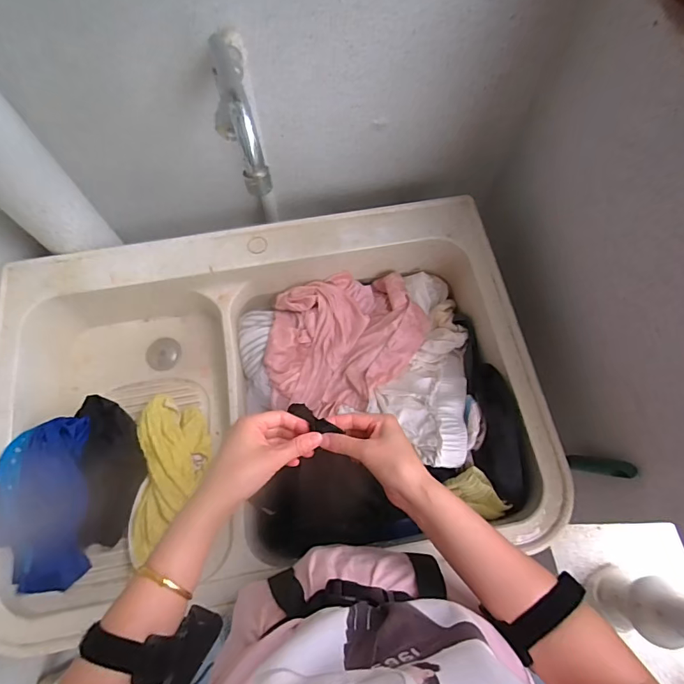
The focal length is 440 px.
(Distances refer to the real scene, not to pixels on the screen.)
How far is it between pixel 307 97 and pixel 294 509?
65.6 cm

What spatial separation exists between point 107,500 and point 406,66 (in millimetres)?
782

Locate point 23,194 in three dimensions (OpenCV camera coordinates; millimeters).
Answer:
(-467, -215, 642)

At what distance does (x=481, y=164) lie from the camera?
2.851 feet

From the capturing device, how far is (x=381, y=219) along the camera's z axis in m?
0.784

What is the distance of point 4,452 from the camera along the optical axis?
0.638m

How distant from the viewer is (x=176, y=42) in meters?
0.585

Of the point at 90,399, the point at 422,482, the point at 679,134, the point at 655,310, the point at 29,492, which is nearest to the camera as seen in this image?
the point at 422,482

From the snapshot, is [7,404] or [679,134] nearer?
[679,134]

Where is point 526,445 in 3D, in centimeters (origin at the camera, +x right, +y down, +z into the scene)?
(27.6, 15.6, 65.8)

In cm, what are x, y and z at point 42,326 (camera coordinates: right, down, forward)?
(-50.4, -2.6, 73.8)

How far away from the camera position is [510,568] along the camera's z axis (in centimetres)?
38.2

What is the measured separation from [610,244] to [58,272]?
865 mm

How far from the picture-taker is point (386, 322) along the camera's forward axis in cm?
78.7

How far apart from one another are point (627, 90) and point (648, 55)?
0.043m

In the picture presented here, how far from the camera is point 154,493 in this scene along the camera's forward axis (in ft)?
2.080

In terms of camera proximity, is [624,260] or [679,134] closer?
[679,134]

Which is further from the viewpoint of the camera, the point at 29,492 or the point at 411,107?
the point at 411,107

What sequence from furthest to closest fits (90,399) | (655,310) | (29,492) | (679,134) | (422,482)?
1. (90,399)
2. (29,492)
3. (655,310)
4. (679,134)
5. (422,482)

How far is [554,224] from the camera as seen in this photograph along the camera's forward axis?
71.4cm

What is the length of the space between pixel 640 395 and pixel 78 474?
785 mm

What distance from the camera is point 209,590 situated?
59.0cm

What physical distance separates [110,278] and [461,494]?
0.681m
